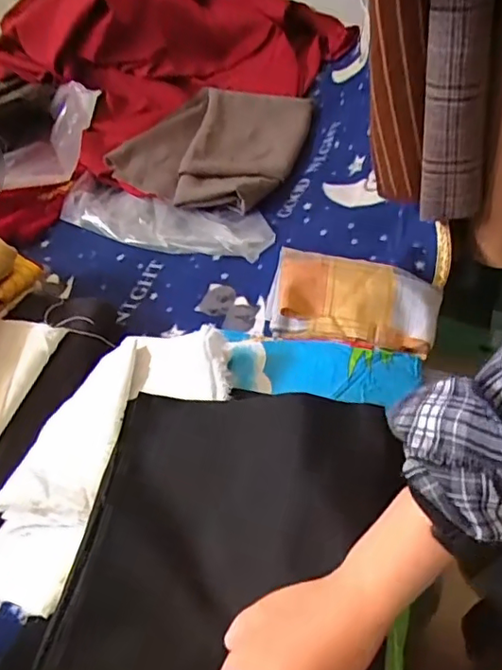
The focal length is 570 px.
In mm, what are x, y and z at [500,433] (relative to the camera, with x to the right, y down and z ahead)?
(140, 55, 319)

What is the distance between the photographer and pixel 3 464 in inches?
21.91

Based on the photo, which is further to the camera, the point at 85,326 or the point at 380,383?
the point at 85,326

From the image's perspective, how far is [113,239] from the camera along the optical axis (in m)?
0.789

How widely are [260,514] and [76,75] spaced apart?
802mm

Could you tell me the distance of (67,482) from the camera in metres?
0.502

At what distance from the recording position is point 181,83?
0.951 m

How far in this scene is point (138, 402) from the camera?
525 millimetres

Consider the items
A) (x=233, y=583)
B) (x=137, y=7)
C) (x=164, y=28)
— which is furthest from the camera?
(x=164, y=28)

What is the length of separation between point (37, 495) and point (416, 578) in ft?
1.018

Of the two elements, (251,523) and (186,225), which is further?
(186,225)

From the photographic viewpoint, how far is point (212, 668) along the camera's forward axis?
1.343 feet

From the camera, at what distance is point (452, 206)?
24.84 inches

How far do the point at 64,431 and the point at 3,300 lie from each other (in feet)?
0.648

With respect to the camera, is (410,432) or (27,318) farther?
(27,318)

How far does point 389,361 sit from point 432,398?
214 mm

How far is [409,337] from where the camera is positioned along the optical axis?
59.9 centimetres

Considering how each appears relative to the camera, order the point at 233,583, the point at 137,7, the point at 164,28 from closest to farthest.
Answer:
the point at 233,583
the point at 137,7
the point at 164,28

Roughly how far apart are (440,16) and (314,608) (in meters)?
0.494

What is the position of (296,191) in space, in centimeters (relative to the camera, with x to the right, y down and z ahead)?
(6.8, -21.3, 84.1)

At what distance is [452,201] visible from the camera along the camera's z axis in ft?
2.056

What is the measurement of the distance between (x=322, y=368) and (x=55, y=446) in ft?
0.868

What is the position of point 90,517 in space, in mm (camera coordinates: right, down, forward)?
(-129, 146, 464)
